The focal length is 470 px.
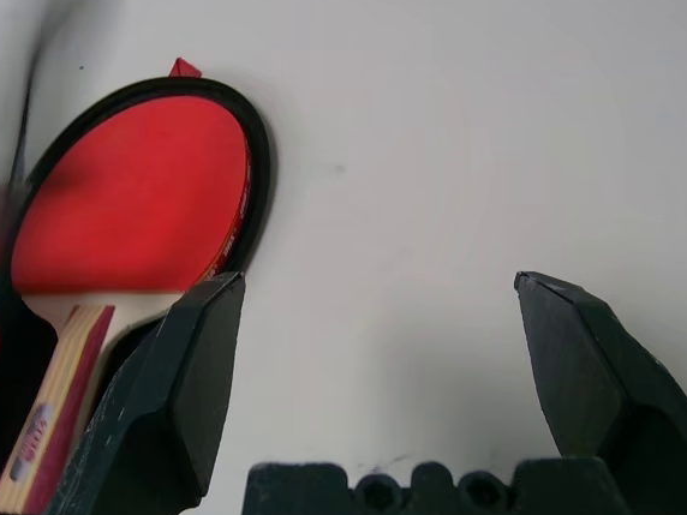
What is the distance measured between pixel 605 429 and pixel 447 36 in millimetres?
282

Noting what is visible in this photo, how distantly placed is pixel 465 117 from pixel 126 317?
0.214m

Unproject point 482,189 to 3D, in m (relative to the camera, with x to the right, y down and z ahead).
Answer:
(0.070, -0.035, 0.241)

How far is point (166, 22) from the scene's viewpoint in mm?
393

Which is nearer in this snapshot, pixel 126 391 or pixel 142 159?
pixel 126 391

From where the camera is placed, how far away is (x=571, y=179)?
0.231 m

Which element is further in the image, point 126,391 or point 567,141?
point 567,141

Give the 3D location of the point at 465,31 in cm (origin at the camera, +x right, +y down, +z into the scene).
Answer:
(7.7, -14.4, 30.1)

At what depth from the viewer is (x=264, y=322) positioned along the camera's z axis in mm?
235

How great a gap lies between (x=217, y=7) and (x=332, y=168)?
0.212 metres

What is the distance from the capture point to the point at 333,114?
0.295 meters

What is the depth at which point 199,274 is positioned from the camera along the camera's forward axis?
25.4cm

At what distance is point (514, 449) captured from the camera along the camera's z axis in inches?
7.10

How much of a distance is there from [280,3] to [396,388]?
0.312 m

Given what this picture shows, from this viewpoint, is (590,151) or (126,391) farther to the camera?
(590,151)

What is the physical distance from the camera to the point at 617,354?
83mm

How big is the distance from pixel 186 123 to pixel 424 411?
0.236m

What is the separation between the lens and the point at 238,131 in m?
0.296

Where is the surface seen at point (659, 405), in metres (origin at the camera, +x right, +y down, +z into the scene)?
(0.049, 0.023, 0.073)

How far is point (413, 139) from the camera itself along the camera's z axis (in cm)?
26.8

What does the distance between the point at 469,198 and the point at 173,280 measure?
161 mm

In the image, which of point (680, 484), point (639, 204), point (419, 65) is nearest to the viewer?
point (680, 484)

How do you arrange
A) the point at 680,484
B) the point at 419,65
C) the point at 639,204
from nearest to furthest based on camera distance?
the point at 680,484 < the point at 639,204 < the point at 419,65
